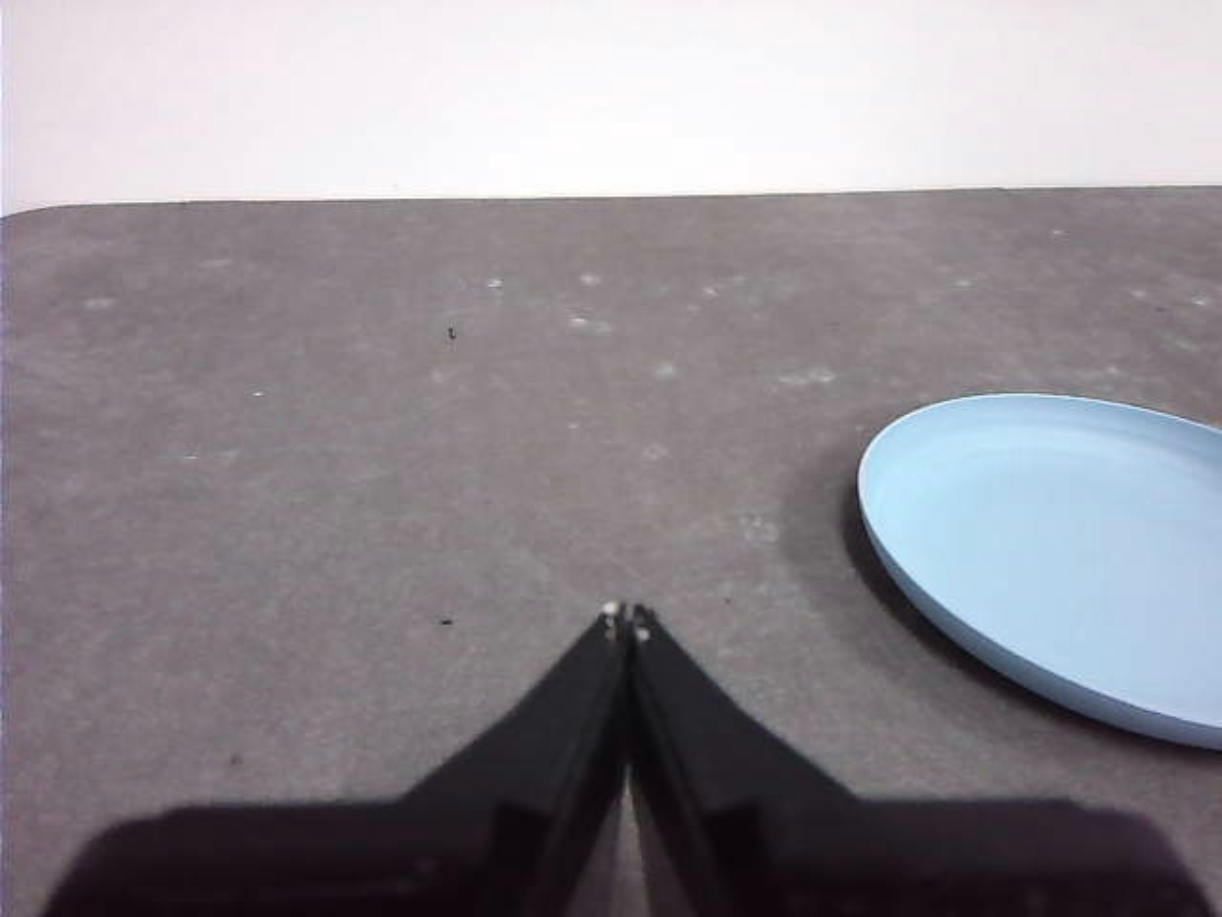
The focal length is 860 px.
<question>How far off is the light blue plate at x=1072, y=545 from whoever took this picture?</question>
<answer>0.346 metres.</answer>
